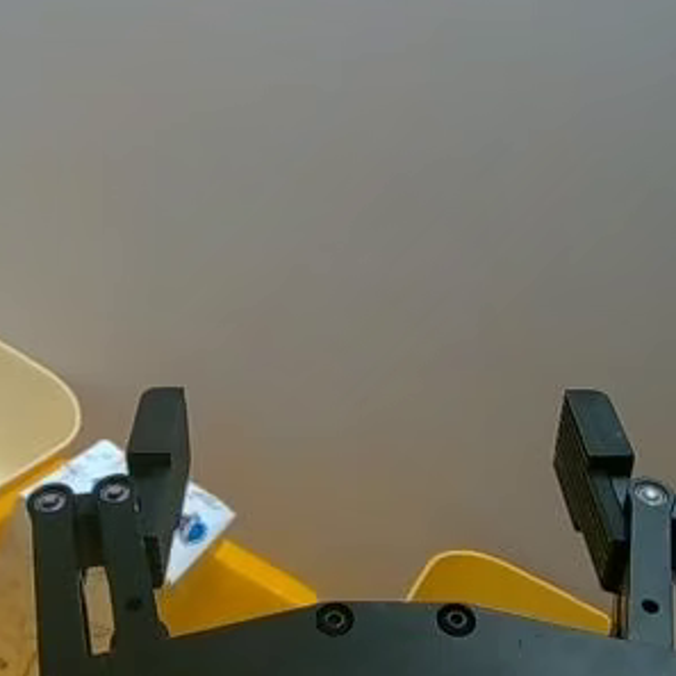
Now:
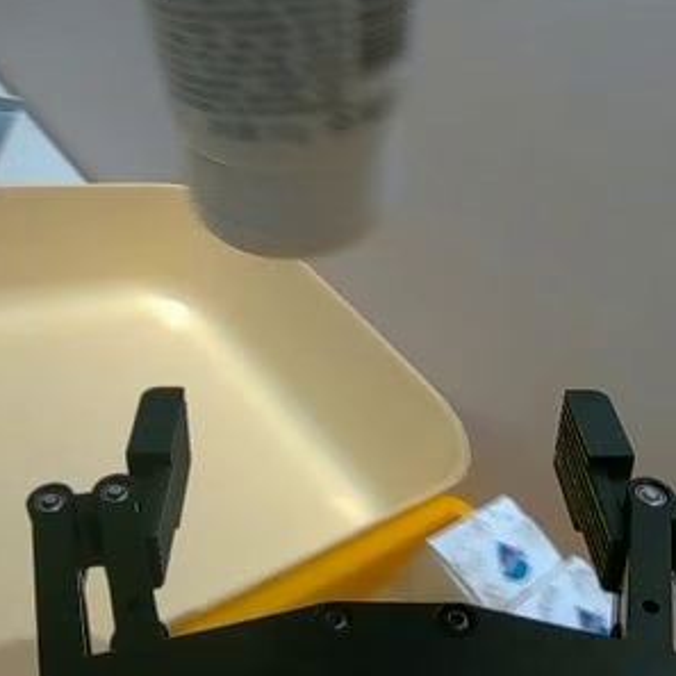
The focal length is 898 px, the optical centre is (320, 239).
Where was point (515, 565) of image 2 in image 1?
hidden
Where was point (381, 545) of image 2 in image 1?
out of view
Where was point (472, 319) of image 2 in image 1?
[64, 296]
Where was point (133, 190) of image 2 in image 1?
out of view
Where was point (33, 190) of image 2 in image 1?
out of view
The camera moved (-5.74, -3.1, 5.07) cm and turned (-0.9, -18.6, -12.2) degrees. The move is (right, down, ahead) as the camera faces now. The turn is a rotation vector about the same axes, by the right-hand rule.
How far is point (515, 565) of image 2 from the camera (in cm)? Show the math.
Match in image 1: hidden, so can't triangulate
Depth by eye ≈ 34.0 cm
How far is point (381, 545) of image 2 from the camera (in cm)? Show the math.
Match in image 1: out of view, so can't triangulate
Depth by eye ≈ 36.5 cm
